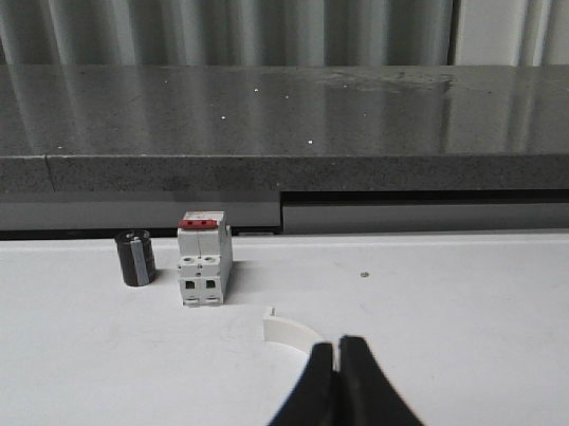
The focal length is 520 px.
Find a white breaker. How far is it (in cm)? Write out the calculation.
Position in the image: (202, 262)
Opposite edges: (204, 211), (204, 304)
Size in the image = 304 − 211 = 93 px
Actual size ≈ 8.1 cm
Depth = focal length × actual size ÷ size in the image = 520 × 8.1 ÷ 93 = 45.3 cm
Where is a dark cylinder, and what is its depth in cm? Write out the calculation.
Position in the image: (133, 258)
Opposite edges: (130, 231), (142, 285)
Size in the image = √((142 − 130)² + (285 − 231)²) = 55 px
Actual size ≈ 5.1 cm
Depth = focal length × actual size ÷ size in the image = 520 × 5.1 ÷ 55 = 48.2 cm
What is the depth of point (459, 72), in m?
0.98
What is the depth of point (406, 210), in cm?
57.2
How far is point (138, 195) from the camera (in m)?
0.55
